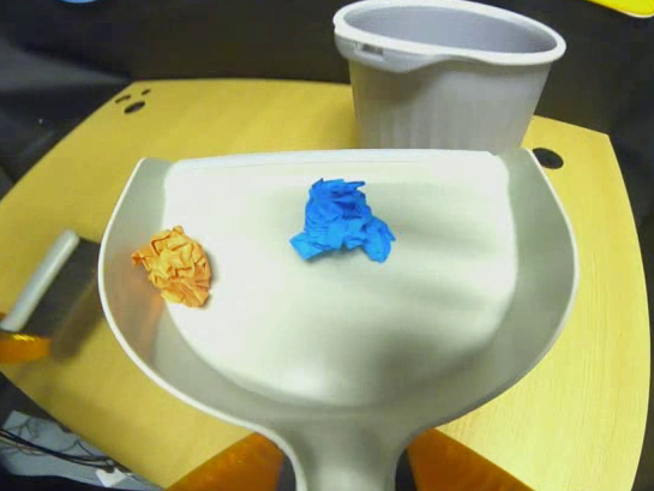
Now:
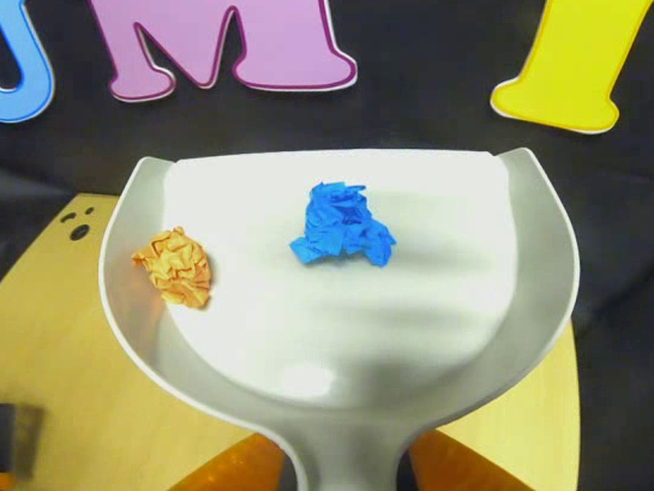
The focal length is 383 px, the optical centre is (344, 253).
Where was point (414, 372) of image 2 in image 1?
[417, 367]
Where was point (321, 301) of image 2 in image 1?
[320, 298]
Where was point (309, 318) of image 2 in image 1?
[312, 304]
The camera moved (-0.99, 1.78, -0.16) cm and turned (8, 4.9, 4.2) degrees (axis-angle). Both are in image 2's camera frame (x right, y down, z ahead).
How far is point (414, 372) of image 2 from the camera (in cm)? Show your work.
Match in image 1: (417, 367)
Lens distortion: too large to triangulate
Estimated depth: about 14.4 cm
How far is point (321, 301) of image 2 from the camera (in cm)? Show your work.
Match in image 1: (320, 298)
Lens distortion: too large to triangulate
Estimated depth: about 15.9 cm
